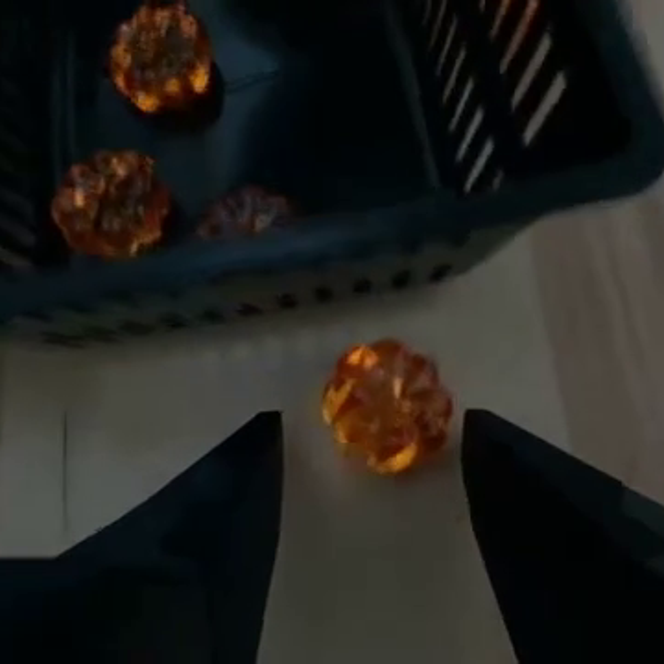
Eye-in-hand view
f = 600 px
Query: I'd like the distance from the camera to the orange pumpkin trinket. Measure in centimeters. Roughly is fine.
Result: ~11 centimeters
